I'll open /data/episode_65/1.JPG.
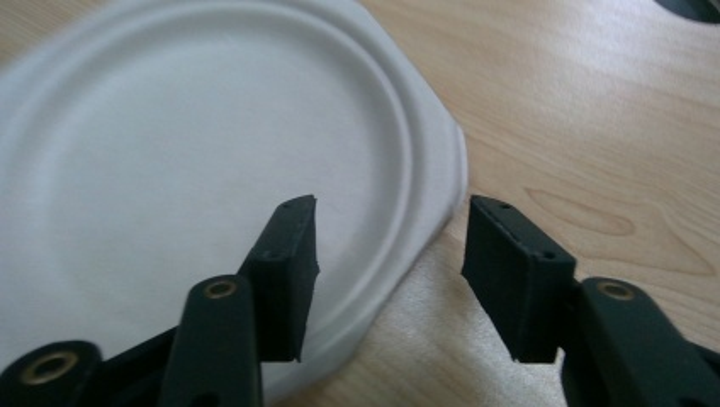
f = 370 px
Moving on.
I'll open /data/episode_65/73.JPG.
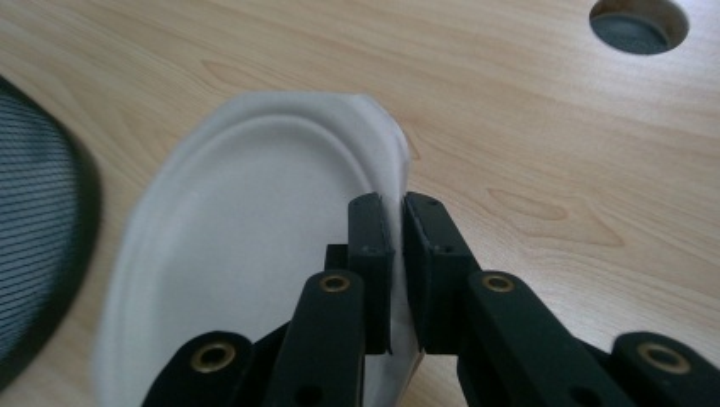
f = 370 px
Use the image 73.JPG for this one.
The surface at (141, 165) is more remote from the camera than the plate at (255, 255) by 2.4 inches.
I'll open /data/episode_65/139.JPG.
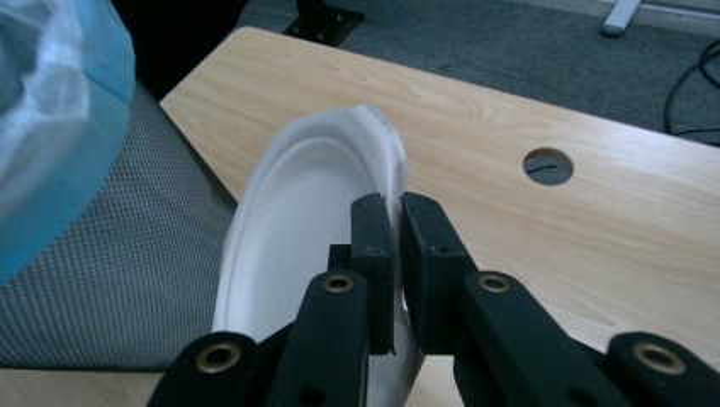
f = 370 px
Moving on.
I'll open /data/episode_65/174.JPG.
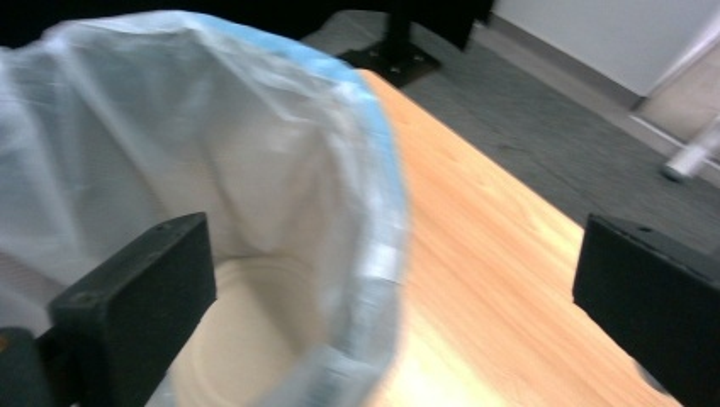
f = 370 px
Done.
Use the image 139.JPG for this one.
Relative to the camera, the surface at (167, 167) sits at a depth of 10.2 inches.
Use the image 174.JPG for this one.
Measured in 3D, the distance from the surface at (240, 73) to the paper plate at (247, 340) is 10.4 inches.
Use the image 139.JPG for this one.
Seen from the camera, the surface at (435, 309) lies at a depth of 3.2 inches.
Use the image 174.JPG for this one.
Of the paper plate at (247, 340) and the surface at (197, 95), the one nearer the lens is the surface at (197, 95).
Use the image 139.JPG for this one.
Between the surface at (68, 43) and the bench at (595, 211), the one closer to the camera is the surface at (68, 43).
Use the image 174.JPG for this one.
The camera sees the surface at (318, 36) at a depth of 68.2 inches.
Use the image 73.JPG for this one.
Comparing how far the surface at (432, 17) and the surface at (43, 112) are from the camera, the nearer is the surface at (43, 112).
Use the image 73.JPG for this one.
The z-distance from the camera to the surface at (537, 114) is 7.7 inches.
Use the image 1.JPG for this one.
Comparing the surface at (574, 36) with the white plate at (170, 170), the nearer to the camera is the white plate at (170, 170).
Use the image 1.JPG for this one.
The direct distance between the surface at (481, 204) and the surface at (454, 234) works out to 1.3 inches.
